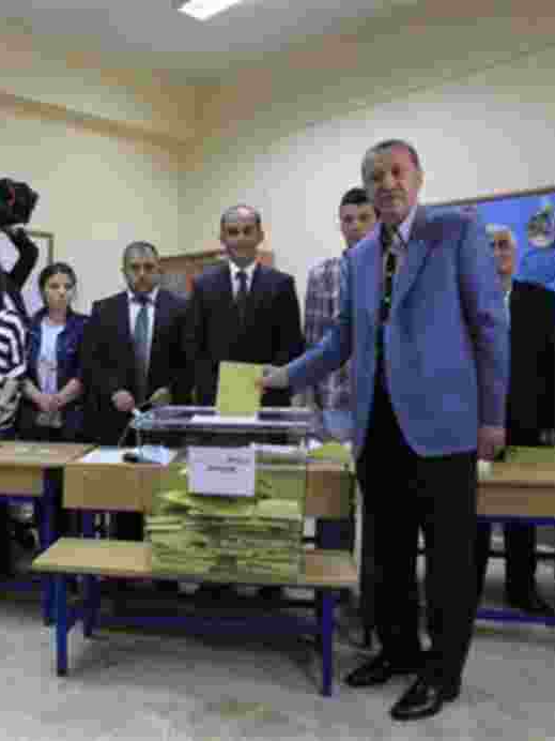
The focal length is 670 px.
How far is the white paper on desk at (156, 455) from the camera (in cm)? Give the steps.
Opposite edges: (136, 450), (176, 456)
Physical span ≈ 15.1 cm
Span in pixels = √((176 − 136)² + (456 − 450)²) = 40 px
Distance = focal length × physical span ÷ span in pixels = 670 × 15.1 ÷ 40 = 252.9 cm
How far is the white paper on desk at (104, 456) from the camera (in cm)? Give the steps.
Opposite edges: (78, 458), (126, 461)
Physical span ≈ 19.5 cm
Span in pixels = √((126 − 78)² + (461 − 458)²) = 48 px
Distance = focal length × physical span ÷ span in pixels = 670 × 19.5 ÷ 48 = 272.2 cm
